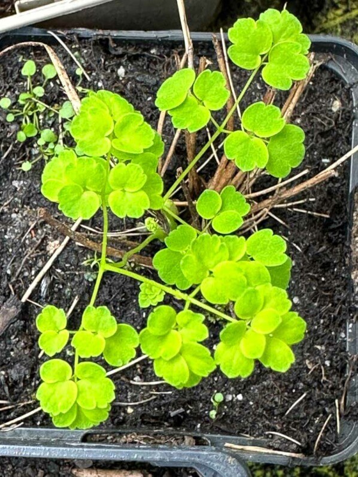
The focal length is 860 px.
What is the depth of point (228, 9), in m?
0.309
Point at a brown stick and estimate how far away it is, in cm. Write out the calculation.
Position in the image: (229, 125)
Edge pixels: (215, 35), (220, 190)
Apparent size = sqrt((220 - 215)^2 + (190 - 35)^2) = 155 px
Physical size ≈ 4.4 cm
Depth = focal length * physical size / apparent size = 860 * 4.4 / 155 = 24.4 cm
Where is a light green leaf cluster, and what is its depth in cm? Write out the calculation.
Position in the image: (212, 257)
Edge pixels: (154, 263), (284, 252)
Apparent size = sqrt((284 - 154)^2 + (263 - 252)^2) = 130 px
Physical size ≈ 3.2 cm
Depth = focal length * physical size / apparent size = 860 * 3.2 / 130 = 21.2 cm
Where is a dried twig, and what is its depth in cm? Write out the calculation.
Position in the image: (89, 242)
Edge pixels: (39, 214), (150, 267)
Apparent size = sqrt((150 - 39)^2 + (267 - 214)^2) = 123 px
Physical size ≈ 3.4 cm
Depth = focal length * physical size / apparent size = 860 * 3.4 / 123 = 23.8 cm
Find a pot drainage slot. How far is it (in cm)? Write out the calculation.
Position in the image: (146, 439)
Edge pixels: (83, 437), (209, 441)
Apparent size = sqrt((209 - 83)^2 + (441 - 437)^2) = 126 px
Physical size ≈ 3.6 cm
Depth = focal length * physical size / apparent size = 860 * 3.6 / 126 = 24.6 cm
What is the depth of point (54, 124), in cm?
26.4
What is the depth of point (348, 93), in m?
0.267
